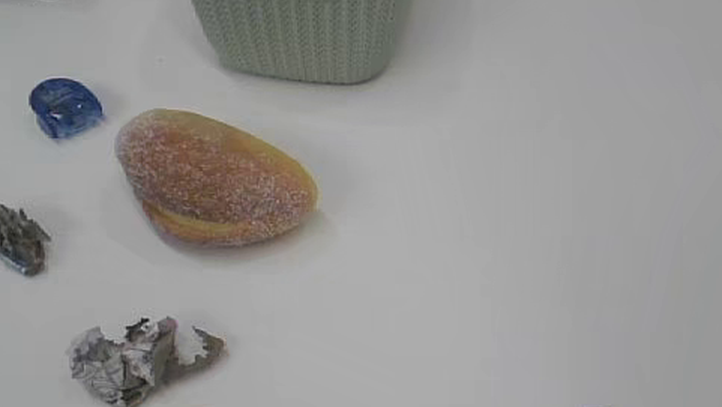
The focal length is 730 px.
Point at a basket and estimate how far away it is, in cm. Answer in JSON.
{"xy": [297, 15], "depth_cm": 45.4}
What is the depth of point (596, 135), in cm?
49.3
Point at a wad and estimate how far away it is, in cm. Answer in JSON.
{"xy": [132, 358], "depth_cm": 35.9}
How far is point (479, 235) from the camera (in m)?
0.439
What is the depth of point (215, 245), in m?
0.413
